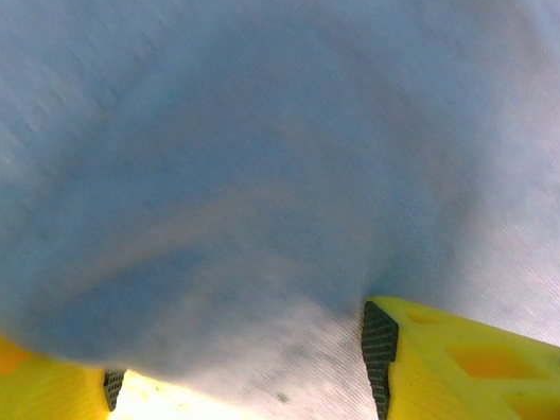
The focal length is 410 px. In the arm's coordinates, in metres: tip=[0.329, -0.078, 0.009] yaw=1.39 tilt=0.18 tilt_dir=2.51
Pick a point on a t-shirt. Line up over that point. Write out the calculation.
T-shirt: pixel (215, 123)
Going straight down, the gripper lands at: (241, 316)
Error right in the image ≈ -0.005 m
Error up in the image ≈ 0.045 m
Image right, in the arm's axes = (cos(yaw), sin(yaw)) = (cos(1.39), sin(1.39)) = (0.180, 0.984)
Image up, in the arm's axes = (-sin(yaw), cos(yaw)) = (-0.984, 0.180)
Move = error right * image right + error up * image up = -0.005 * (0.180, 0.984) + 0.045 * (-0.984, 0.180) = (-0.045, 0.003) m
Goal = tip + move = (0.329, -0.078) + (-0.045, 0.003) = (0.284, -0.075) m
Distance to move = sqrt((-0.045)^2 + 0.003^2) = 0.045 m
Lined up to begin with (within 0.02 m)? 0.045 >= 0.02, so no
